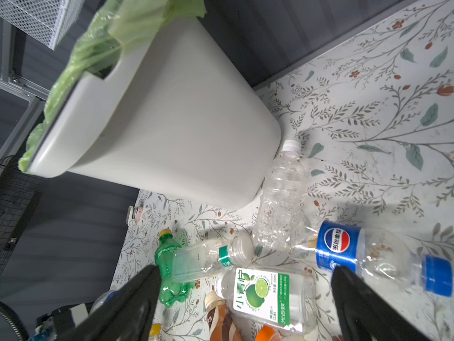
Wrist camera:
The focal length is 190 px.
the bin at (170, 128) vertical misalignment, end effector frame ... up 2.5 cm
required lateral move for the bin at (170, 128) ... left
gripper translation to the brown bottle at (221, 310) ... left 3.9 cm, down 25.0 cm and forward 11.9 cm
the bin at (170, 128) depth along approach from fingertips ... 15.3 cm
